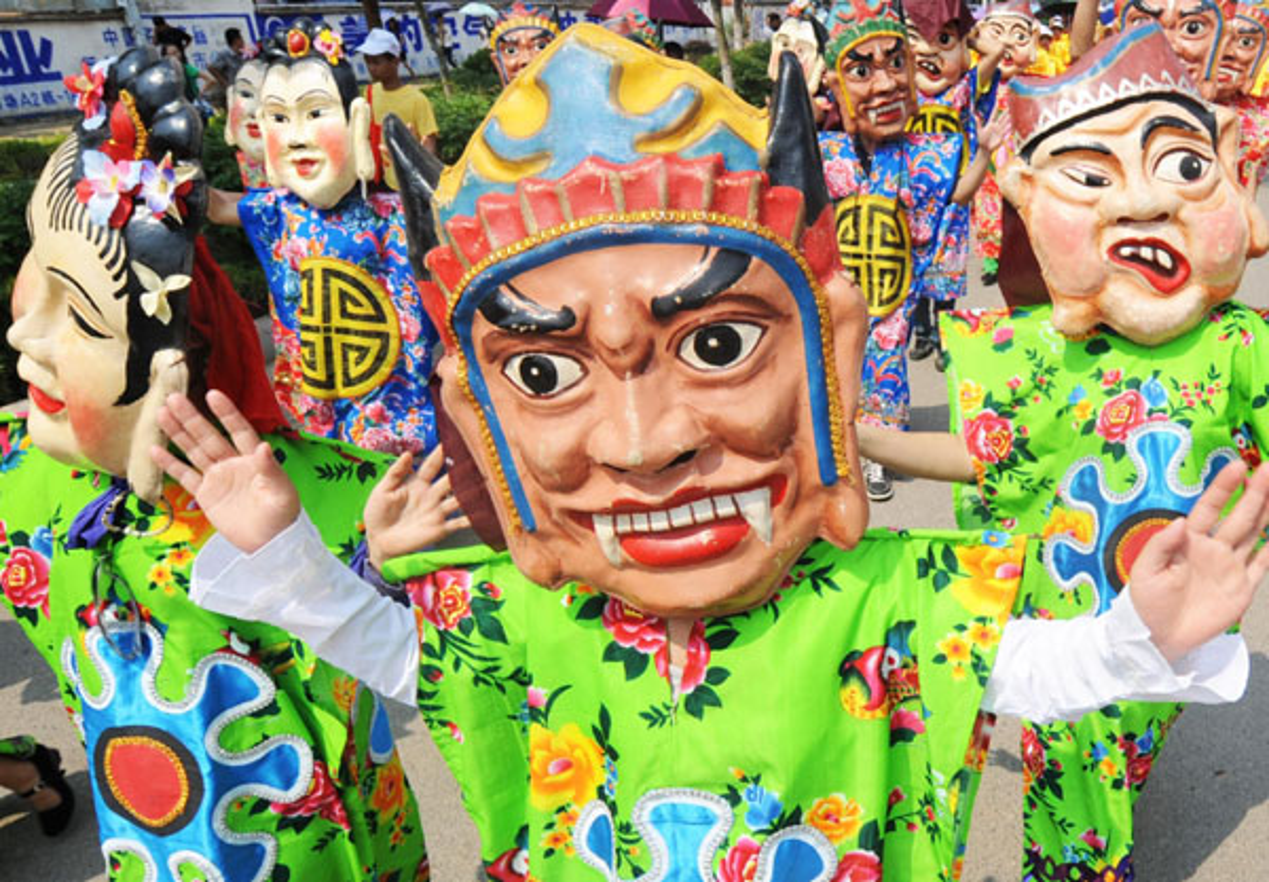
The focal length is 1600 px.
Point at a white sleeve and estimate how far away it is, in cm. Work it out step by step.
Position in the image: (1105, 667)
Endpoints: (992, 669), (1248, 665)
Size in the image = √((1248 − 992)² + (669 − 665)²) = 256 px
True size ≈ 24.8 cm
Depth = focal length × true size / size in the image = 1600 × 24.8 / 256 = 155.0 cm
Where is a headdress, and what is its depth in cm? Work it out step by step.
Position in the image: (618, 191)
Endpoints: (407, 199), (825, 195)
Size in the image = √((825 − 407)² + (199 − 195)²) = 418 px
True size ≈ 39.2 cm
Depth = focal length × true size / size in the image = 1600 × 39.2 / 418 = 150.0 cm
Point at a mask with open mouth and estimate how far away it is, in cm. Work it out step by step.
Position in the image: (646, 326)
Endpoints: (569, 30), (722, 610)
Size in the image = √((722 − 569)² + (610 − 30)²) = 600 px
True size ≈ 56.7 cm
Depth = focal length × true size / size in the image = 1600 × 56.7 / 600 = 151.2 cm
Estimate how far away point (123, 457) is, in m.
1.88
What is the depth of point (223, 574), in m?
1.67
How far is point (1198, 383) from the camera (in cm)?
205.8
